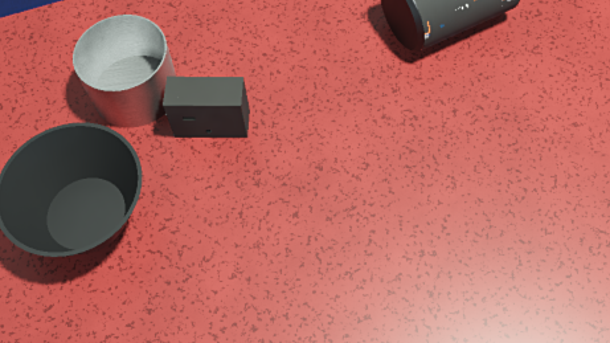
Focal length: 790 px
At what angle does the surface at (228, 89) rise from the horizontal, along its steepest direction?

Approximately 0°

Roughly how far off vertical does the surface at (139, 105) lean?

Approximately 1°

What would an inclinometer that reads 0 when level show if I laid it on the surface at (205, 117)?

Approximately 90°

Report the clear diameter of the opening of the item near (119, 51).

Approximately 8 centimetres

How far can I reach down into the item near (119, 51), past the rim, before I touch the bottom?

Approximately 6 centimetres

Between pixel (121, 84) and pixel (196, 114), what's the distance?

Approximately 11 centimetres

